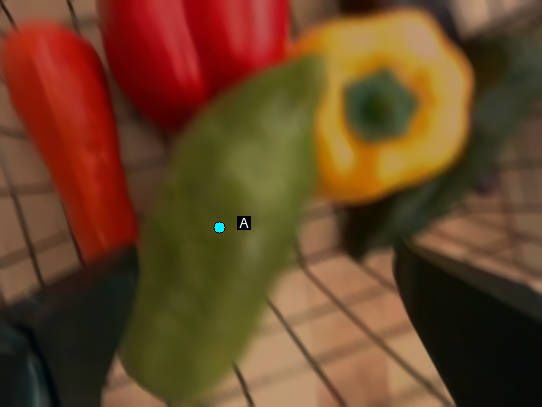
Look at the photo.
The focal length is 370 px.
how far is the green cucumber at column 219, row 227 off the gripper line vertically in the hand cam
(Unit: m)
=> up 0.013 m
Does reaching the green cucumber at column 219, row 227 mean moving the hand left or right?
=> left
